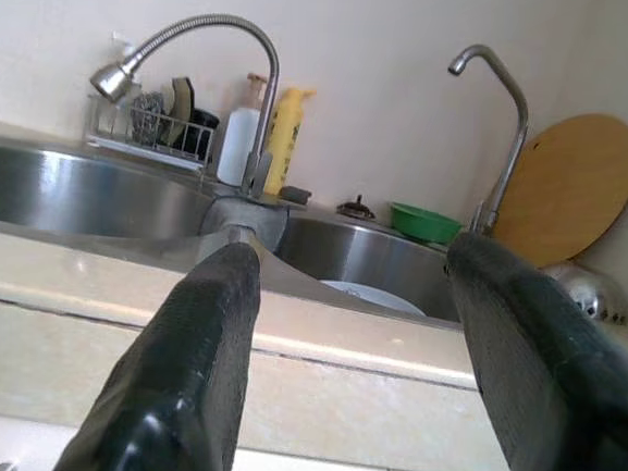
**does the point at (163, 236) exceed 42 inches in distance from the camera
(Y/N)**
N

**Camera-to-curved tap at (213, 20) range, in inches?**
23.9 inches

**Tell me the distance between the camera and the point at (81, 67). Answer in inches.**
30.5 inches

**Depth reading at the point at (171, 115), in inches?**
29.2 inches

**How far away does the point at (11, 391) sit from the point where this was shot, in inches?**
10.6 inches

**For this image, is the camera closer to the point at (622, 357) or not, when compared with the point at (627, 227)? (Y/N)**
Y

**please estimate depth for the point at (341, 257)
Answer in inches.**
30.0 inches

